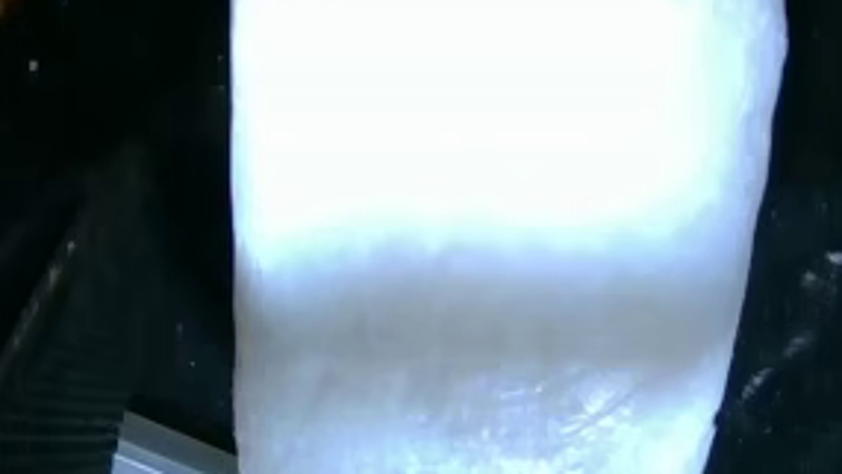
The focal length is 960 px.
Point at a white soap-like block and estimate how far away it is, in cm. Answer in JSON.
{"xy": [507, 192], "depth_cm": 10.2}
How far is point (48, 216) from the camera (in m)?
0.098
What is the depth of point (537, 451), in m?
0.113
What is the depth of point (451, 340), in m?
0.108
